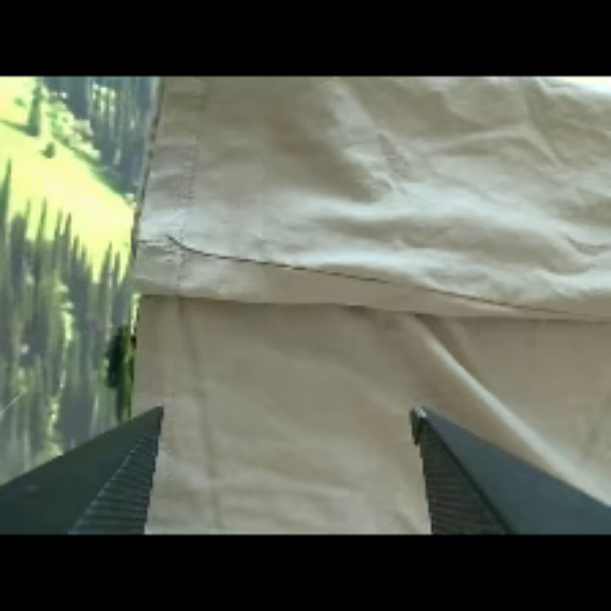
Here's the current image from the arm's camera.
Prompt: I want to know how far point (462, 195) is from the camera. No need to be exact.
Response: 39 centimeters

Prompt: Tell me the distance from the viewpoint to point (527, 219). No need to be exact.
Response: 40 centimeters

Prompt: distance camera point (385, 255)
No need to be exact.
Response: 37 centimeters

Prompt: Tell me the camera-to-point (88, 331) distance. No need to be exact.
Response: 36 centimeters

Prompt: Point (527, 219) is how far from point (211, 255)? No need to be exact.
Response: 19 centimeters

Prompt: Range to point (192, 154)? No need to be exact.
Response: 36 centimeters

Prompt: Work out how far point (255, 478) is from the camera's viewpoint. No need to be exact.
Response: 37 centimeters

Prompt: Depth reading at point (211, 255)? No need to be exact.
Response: 36 centimeters

